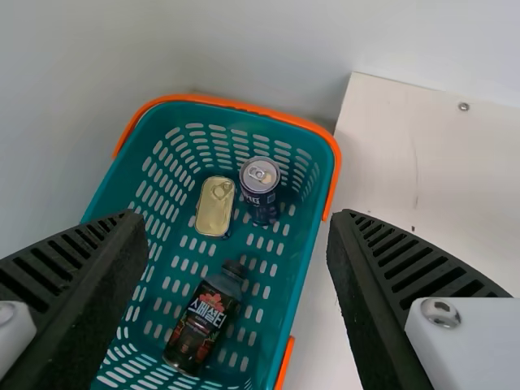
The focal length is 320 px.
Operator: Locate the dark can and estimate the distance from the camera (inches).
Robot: column 260, row 191, 16 inches
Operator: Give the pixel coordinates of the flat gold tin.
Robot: column 214, row 206
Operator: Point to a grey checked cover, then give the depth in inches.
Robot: This image doesn't seem to have a grey checked cover in it.
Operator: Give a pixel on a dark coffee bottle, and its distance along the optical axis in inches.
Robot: column 200, row 323, 17 inches
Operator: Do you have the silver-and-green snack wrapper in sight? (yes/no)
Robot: No.
